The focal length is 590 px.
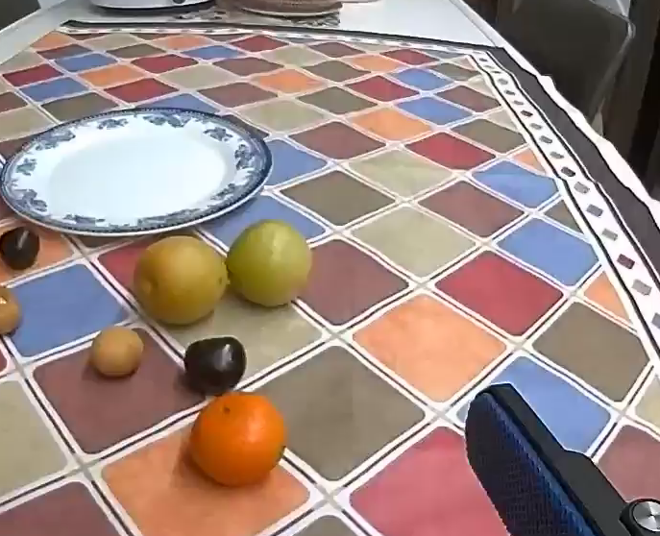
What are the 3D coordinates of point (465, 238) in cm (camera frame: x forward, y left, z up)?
(42.7, -10.0, 2.0)

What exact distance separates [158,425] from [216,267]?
9.0 centimetres

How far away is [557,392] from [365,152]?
0.965ft

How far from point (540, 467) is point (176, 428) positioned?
211 millimetres

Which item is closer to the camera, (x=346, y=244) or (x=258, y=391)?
(x=258, y=391)

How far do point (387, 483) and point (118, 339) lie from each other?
0.147m

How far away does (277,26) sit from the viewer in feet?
2.914

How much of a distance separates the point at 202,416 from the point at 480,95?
0.580m

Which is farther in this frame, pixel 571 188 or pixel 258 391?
pixel 571 188

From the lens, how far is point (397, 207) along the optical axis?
1.478 feet

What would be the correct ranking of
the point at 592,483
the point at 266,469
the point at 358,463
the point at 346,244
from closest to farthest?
the point at 592,483, the point at 266,469, the point at 358,463, the point at 346,244

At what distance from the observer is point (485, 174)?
51.6cm

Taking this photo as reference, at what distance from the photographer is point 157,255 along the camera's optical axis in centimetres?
30.3

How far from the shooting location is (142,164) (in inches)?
18.40

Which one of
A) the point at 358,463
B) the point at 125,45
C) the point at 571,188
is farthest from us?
the point at 125,45

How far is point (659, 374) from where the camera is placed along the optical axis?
0.325 m

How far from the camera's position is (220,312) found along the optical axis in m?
0.336

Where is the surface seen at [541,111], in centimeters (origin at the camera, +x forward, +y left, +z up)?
(66.3, -25.9, 17.8)

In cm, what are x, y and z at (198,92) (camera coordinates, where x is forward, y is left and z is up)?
(62.0, 14.2, 19.3)

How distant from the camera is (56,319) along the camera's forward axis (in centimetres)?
31.4

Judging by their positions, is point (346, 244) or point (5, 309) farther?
point (346, 244)

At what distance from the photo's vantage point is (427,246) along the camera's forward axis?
1.359 ft

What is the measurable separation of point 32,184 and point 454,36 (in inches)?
29.77
